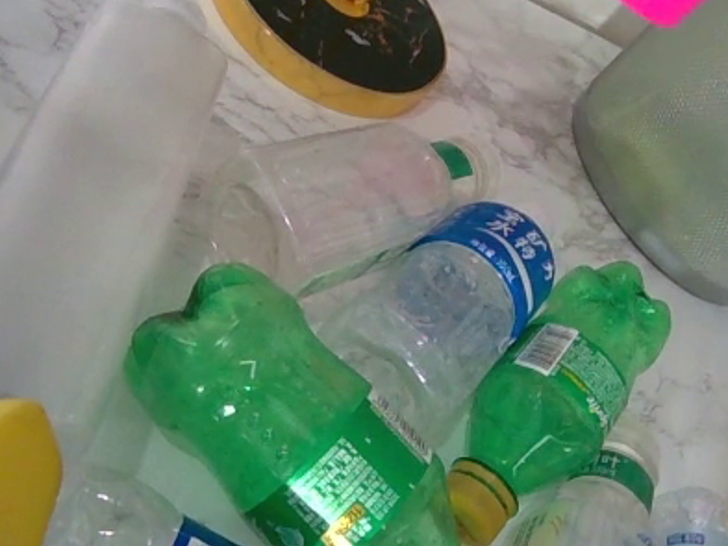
Teleop check — nudging the hand 70 mm forward, would it still be short of the green bottle at (552, 397)? Format: JSON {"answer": true}
Lateral offset, tool tip to the white bottle at (445, 311)? (in millimeters) Format: JSON Count right as positive. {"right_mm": 9}
Left of the end effector or right of it, where's the green bottle at (552, 397)? Format: JSON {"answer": "right"}
